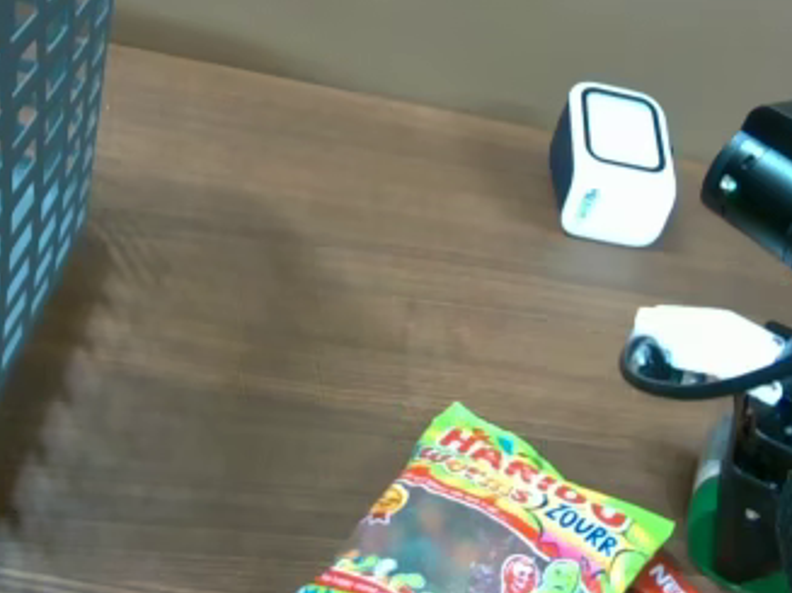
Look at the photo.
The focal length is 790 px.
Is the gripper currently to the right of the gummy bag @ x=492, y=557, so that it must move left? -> No
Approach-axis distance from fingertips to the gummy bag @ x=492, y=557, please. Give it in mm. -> Roughly 187 millimeters
